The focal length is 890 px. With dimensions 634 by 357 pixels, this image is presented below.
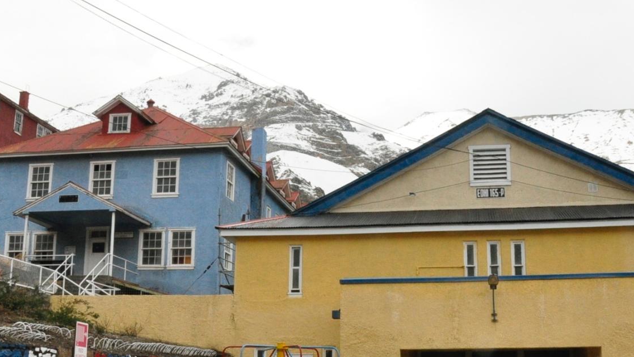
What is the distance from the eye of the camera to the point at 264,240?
79.0 ft

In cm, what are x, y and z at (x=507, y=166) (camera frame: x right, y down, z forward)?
(543, -34, 2513)

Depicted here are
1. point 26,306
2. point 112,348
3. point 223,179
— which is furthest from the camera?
point 223,179

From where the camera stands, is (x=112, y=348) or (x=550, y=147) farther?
(x=550, y=147)

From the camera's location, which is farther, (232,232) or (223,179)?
(223,179)

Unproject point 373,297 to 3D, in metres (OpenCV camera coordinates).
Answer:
(1.31, 2.77, 20.58)

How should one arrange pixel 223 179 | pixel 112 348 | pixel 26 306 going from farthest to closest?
1. pixel 223 179
2. pixel 26 306
3. pixel 112 348

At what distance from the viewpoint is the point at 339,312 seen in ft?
75.1

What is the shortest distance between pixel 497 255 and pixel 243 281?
6822mm

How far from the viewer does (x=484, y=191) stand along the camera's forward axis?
982 inches

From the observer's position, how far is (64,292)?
2649 cm

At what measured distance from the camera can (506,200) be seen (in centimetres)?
2480

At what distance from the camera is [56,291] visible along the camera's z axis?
27.1m

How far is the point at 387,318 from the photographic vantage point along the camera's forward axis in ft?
66.9

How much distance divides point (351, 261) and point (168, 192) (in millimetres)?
11756

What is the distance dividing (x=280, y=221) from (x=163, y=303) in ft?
13.0

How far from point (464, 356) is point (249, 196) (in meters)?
15.1

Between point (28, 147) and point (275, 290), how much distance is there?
16.0 m

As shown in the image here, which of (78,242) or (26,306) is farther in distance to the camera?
(78,242)

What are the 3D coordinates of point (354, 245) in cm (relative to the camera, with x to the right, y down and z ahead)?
(101, 180, 2373)

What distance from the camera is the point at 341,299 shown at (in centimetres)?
2092

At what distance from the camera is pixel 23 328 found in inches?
566

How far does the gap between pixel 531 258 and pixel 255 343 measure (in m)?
7.62
